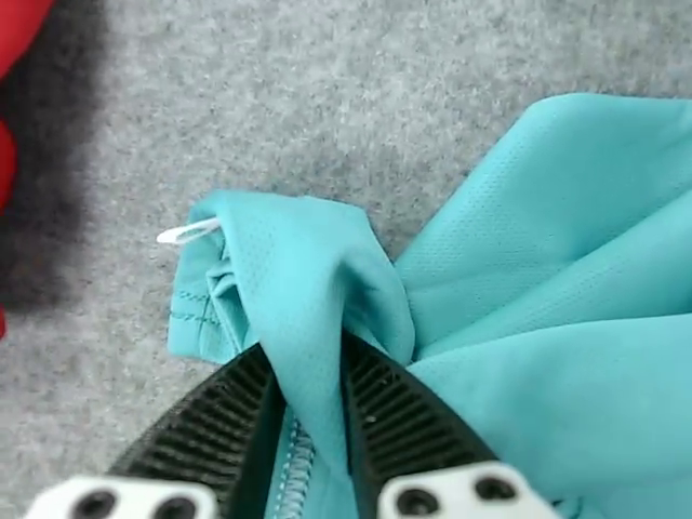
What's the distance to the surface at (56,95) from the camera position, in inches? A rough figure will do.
Maybe 6 inches.
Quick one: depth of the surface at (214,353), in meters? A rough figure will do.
It's roughly 0.14 meters from the lens.
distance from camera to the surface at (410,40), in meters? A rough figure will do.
About 0.14 meters.
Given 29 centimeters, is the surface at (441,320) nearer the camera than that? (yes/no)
Yes
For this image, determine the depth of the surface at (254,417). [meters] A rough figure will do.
0.09 meters, roughly.
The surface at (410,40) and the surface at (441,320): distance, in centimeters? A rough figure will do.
Just about 8 centimeters.
